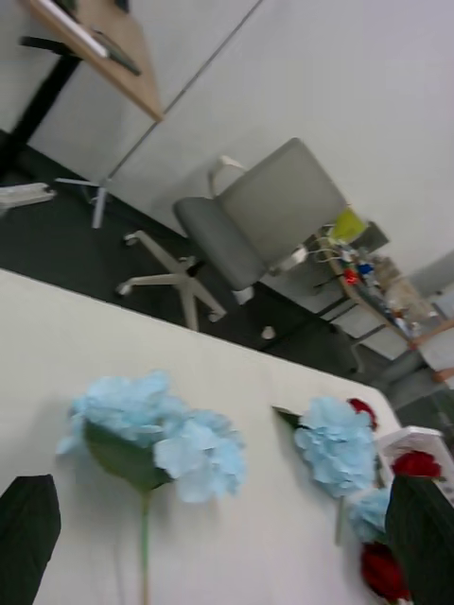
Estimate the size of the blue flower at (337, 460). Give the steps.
Actual span ≈ 15.4 cm
Opposite edges: (326, 398), (344, 495)
Apparent span = sqrt((344 - 326)^2 + (495 - 398)^2) = 99 px
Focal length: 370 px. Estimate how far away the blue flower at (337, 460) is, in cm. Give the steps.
Depth = focal length * actual span / apparent span = 370 * 15.4 / 99 = 57.6 cm
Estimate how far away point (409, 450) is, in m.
0.93
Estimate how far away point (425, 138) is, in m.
2.25
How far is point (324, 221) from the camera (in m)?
1.81
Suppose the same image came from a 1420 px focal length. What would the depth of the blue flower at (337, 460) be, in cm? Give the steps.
Depth = focal length * actual span / apparent span = 1420 * 15.4 / 99 = 220.9 cm
